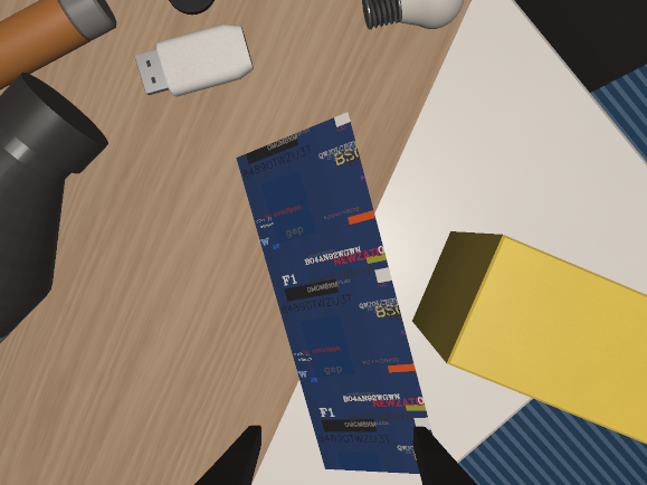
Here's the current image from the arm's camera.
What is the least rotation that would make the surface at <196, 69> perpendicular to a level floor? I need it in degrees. 90°
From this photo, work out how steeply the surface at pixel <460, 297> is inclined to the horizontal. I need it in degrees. 90°
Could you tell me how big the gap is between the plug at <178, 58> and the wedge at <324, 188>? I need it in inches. 1.1 inches
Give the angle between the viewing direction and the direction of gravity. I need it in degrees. 2°
